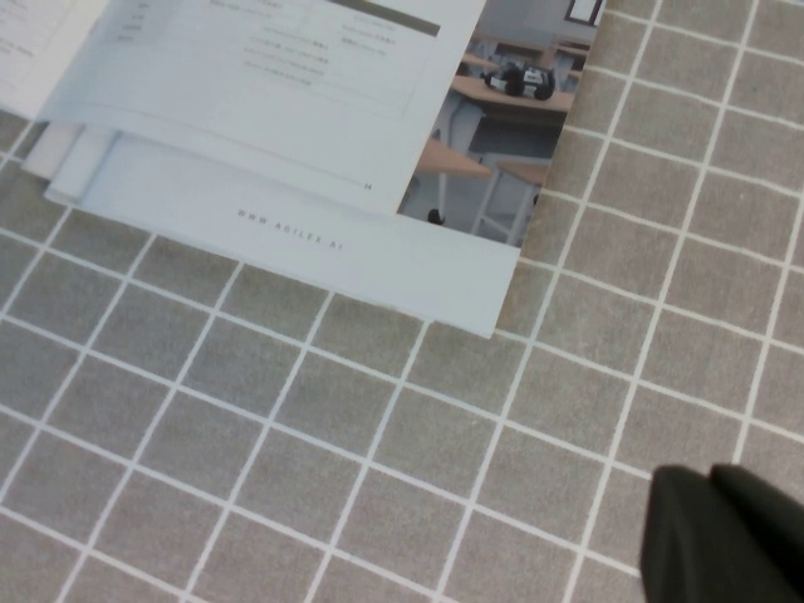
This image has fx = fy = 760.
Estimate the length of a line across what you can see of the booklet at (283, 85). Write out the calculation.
True span ≈ 25.8 cm
Edges: (98, 25), (546, 170)
Span in the image = √((546 - 98)² + (170 - 25)²) = 471 px
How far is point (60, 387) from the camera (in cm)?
35.5
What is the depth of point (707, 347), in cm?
34.3
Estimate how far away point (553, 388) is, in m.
0.340
